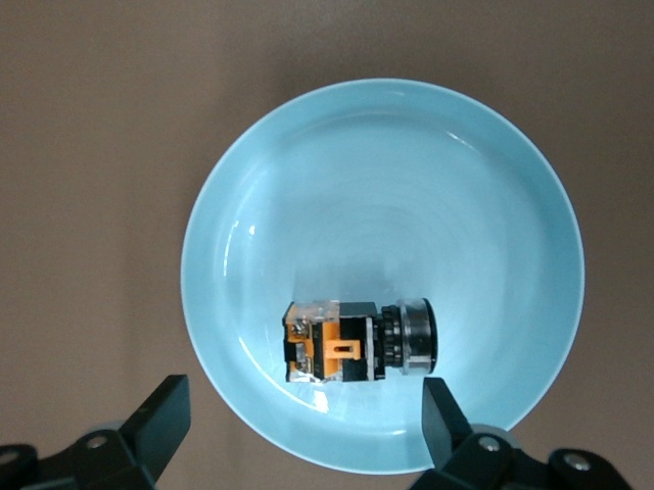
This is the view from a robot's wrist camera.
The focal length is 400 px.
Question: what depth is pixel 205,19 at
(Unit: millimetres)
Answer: 193 millimetres

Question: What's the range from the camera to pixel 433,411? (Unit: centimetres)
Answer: 13.4 centimetres

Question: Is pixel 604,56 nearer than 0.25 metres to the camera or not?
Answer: yes

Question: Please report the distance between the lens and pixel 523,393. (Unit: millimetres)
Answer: 187 millimetres

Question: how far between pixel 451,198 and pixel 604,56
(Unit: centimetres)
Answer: 10.0 centimetres

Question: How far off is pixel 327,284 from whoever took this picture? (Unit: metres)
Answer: 0.196 metres

